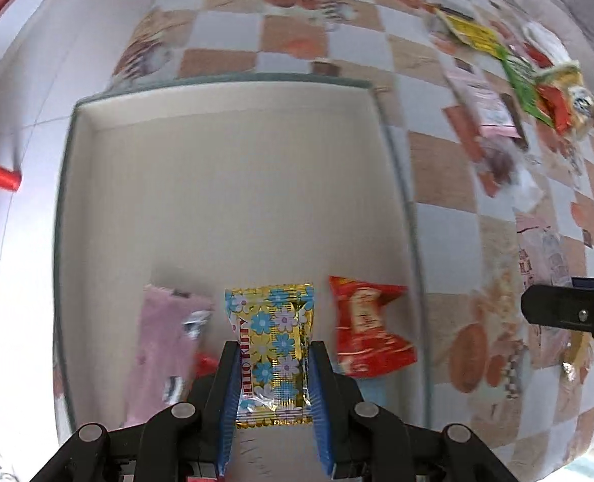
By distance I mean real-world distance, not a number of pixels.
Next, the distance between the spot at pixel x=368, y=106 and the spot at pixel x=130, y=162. about 0.170m
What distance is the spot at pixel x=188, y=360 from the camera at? about 0.154m
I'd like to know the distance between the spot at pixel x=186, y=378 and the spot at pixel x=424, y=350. about 0.139m
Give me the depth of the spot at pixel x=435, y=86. about 0.254m
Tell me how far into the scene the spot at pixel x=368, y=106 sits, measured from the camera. about 0.204m
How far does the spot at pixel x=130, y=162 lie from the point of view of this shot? about 0.186m
